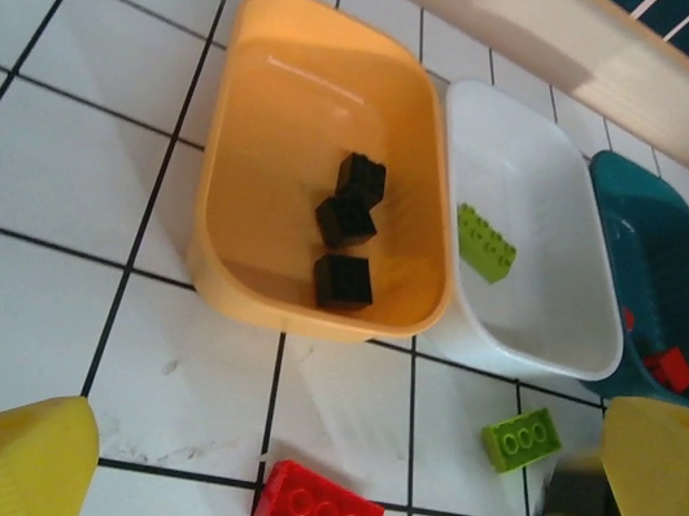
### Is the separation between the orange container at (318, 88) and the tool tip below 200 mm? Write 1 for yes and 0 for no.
0

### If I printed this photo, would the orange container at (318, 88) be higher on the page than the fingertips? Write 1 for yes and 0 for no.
1.

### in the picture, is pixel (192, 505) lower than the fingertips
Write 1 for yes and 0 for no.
1.

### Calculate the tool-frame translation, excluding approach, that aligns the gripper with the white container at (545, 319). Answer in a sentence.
The sideways and vertical offset from the gripper's axis to the white container at (545, 319) is 172 mm to the right and 187 mm down.

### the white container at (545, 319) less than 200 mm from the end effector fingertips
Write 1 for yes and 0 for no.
0

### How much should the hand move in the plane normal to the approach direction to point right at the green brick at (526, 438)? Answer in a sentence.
To center the green brick at (526, 438) on the tool axis, the gripper moves 132 mm to the right and 224 mm down.

